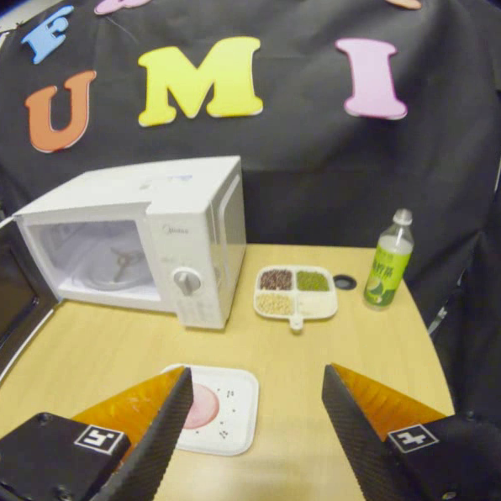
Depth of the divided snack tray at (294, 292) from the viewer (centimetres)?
52.0 centimetres
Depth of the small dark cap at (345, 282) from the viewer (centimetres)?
54.7 centimetres
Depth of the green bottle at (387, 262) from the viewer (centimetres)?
39.2 centimetres
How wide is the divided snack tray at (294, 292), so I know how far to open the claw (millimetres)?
161 millimetres
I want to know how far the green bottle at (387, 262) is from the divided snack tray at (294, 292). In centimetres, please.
19.6 centimetres
